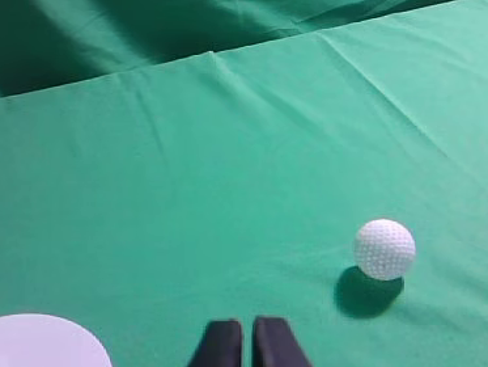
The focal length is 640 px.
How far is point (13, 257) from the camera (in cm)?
49.0
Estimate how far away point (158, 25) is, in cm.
75.7
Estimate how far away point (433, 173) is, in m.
0.525
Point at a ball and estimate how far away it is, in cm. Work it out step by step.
Location: (385, 245)
Opposite edges: (355, 249), (415, 249)
Apparent size = 415 − 355 = 60 px
True size ≈ 3.8 cm
Distance from the camera = focal length × true size ÷ apparent size = 640 × 3.8 ÷ 60 = 40.5 cm
